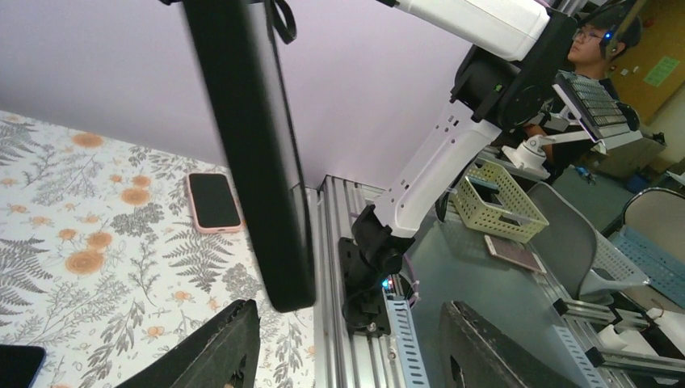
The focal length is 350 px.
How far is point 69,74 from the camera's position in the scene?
0.65 meters

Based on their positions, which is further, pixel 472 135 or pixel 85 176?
pixel 85 176

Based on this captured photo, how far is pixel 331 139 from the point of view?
78.6 cm

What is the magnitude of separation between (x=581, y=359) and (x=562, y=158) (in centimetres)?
98.3

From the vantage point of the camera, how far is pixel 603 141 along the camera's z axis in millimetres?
626

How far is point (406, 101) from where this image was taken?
75.2 cm

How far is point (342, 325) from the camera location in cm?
52.9

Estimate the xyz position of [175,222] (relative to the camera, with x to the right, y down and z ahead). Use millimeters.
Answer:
(-273, 48, 564)

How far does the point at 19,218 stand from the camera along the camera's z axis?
47.1 cm

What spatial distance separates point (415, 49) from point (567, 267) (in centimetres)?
72.2

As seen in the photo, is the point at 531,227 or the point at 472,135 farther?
the point at 531,227

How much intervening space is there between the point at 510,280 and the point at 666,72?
5.19 meters

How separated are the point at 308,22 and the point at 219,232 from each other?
40.8 cm

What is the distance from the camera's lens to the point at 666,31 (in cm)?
415.1

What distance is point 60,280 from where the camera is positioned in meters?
0.43

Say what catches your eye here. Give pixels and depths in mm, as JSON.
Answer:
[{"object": "case", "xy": [258, 162], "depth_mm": 72}]

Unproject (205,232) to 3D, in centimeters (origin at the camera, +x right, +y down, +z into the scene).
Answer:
(-22.6, 6.4, 56.9)
